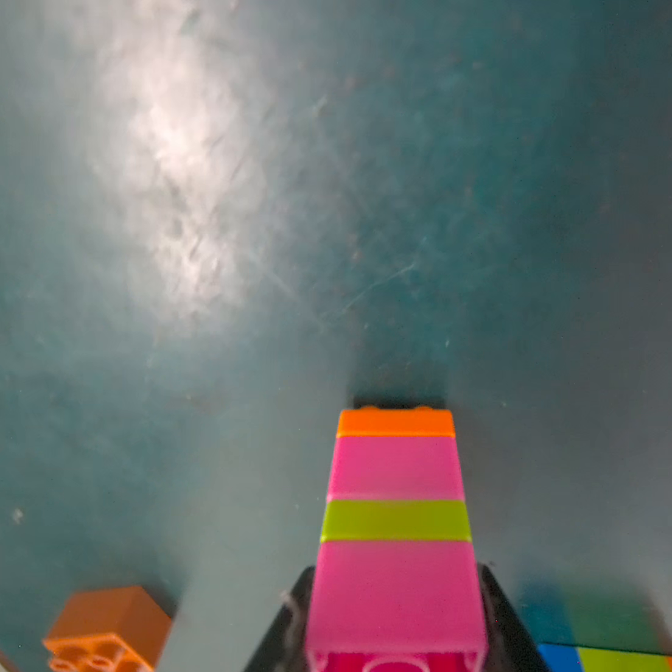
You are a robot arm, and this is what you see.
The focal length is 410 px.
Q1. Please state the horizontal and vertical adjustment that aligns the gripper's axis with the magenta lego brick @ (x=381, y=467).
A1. It's 0.2 cm left and 2.1 cm up.

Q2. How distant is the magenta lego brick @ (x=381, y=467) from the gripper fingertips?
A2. That's about 2.6 cm.

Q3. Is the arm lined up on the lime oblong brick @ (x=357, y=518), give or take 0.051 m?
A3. Yes.

